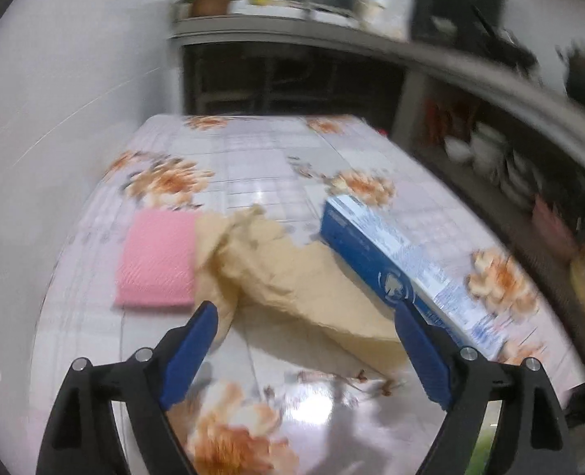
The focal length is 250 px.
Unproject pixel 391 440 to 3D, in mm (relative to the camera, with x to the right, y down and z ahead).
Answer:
(63, 134, 116)

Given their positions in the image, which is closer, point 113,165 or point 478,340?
point 478,340

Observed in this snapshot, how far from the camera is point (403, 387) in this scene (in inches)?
5.72

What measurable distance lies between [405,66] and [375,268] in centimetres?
109.0

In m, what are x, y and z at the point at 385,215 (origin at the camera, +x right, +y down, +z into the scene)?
(0.115, -0.028, 0.298)

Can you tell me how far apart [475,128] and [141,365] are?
116.2cm

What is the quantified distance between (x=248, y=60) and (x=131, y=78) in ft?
3.06

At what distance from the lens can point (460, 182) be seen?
29.92 inches

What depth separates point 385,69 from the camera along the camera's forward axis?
116.3cm

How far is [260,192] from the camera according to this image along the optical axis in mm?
307

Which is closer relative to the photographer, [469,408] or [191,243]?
[469,408]

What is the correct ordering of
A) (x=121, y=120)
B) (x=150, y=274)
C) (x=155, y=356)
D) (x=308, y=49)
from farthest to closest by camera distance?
(x=308, y=49) → (x=121, y=120) → (x=150, y=274) → (x=155, y=356)

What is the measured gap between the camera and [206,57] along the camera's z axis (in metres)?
1.05

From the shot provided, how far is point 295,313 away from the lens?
17.8cm

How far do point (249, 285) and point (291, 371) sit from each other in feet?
0.21

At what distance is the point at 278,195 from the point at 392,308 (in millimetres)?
188

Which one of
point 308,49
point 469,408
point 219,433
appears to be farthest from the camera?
point 308,49

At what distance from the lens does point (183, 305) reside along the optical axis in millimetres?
179

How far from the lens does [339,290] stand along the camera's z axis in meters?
0.20

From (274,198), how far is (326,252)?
0.10 m

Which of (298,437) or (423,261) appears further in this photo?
(423,261)

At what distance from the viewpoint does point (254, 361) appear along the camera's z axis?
0.16 meters

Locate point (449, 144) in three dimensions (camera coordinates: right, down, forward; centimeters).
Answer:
(59.8, -36.1, 78.8)
